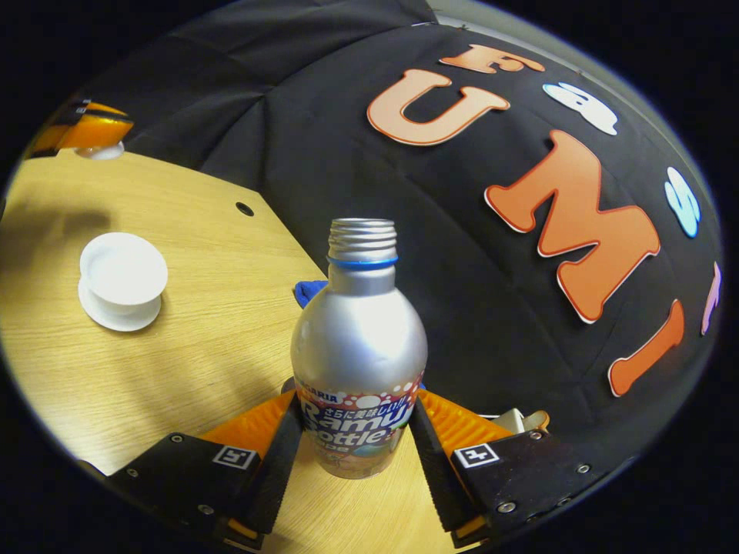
[request] Check: point x=162, y=223 nearer than 18 centimeters to camera? Return JSON.
[reply] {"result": false}
[request] From this vantage point, how far off is point x=332, y=120, in cm? Return JSON.
[reply] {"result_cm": 49.7}
[request] Are the camera and point x=217, y=390 separated by more than 35 centimeters? Return JSON.
[reply] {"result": false}
[request] From where the camera is, is point x=332, y=456 the more distant one compared to point x=248, y=284? Return JSON.
[reply] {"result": false}
[request] Guess how far point x=346, y=101 is from the lens. In cm, please. Return JSON.
[reply] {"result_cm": 47.6}
[request] Estimate how far from the lens point x=536, y=305 is. In cm, please. Return JSON.
[reply] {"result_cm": 35.9}
[request] Distance from point x=162, y=223 to point x=332, y=120, in cm? Return JSON.
[reply] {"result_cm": 47.5}
